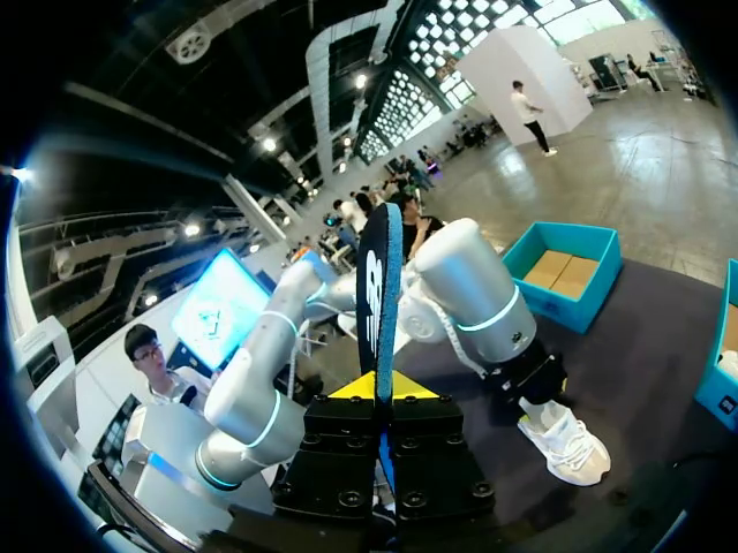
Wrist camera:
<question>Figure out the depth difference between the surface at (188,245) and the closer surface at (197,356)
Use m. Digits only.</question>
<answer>3.46</answer>
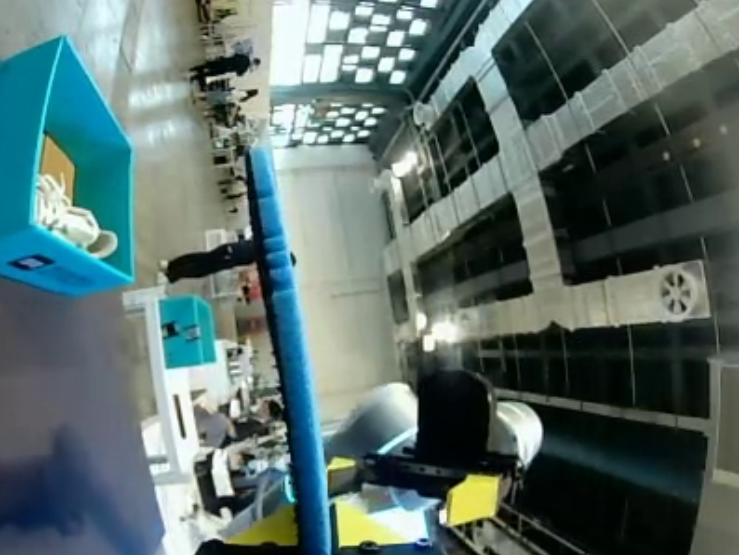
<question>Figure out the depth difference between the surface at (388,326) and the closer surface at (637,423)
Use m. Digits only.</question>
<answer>4.57</answer>
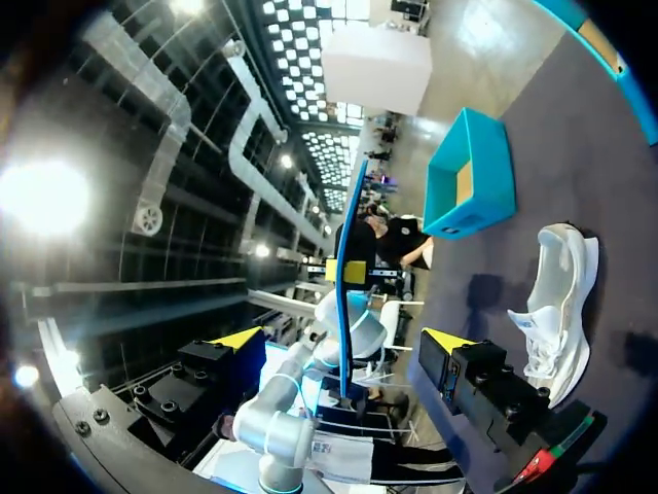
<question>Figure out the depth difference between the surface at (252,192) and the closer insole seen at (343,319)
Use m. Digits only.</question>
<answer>5.89</answer>
